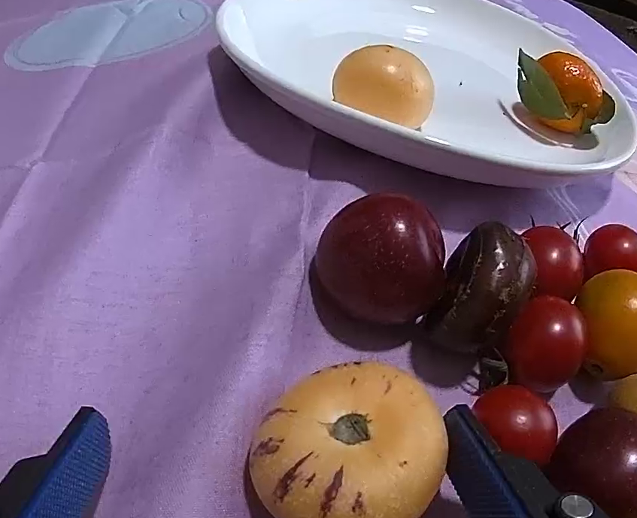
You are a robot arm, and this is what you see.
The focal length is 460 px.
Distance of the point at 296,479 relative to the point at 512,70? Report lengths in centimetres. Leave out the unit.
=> 31.6
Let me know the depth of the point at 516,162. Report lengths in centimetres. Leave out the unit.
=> 16.5
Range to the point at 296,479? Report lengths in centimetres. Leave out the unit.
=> 8.9
